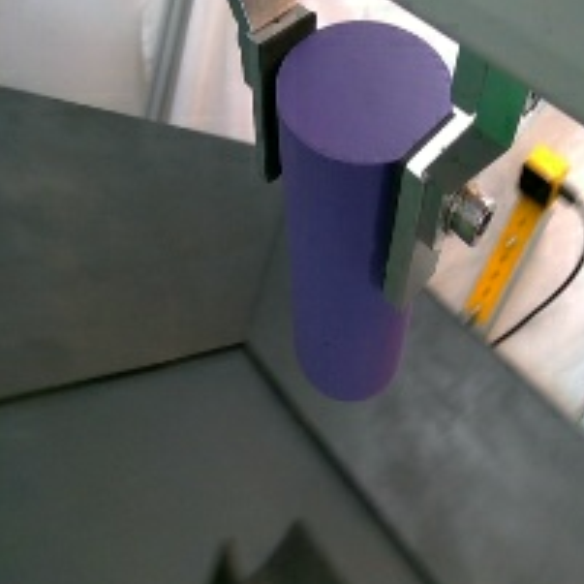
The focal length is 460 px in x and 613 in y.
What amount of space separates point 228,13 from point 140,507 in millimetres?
766

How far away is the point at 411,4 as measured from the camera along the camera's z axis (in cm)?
8.5

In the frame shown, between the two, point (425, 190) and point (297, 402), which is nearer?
point (425, 190)

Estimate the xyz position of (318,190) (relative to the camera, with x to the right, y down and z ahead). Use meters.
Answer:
(0.008, -0.022, 0.132)

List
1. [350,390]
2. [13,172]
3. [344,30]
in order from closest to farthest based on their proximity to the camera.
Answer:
[344,30] < [350,390] < [13,172]

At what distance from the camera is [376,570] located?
17.16 inches

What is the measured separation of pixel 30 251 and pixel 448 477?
1.463 feet

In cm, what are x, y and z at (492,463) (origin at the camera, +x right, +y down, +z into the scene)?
(21.7, 13.9, 47.8)

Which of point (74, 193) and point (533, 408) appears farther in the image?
point (533, 408)

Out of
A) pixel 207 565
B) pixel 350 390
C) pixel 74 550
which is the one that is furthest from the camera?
pixel 207 565

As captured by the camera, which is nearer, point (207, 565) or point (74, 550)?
point (74, 550)

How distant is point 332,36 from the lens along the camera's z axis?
0.479 feet

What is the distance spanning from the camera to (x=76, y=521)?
35.0 cm

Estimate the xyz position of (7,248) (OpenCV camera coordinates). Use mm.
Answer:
(-246, -28, 401)

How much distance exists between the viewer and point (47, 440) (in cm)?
38.8

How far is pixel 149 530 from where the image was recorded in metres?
0.369

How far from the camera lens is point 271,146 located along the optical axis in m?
0.149

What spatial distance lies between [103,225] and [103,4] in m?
0.665

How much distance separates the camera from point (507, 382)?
51.2 cm

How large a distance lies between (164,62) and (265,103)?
938mm

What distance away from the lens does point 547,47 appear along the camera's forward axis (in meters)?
0.070

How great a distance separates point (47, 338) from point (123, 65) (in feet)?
2.482

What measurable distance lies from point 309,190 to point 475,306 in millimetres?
521
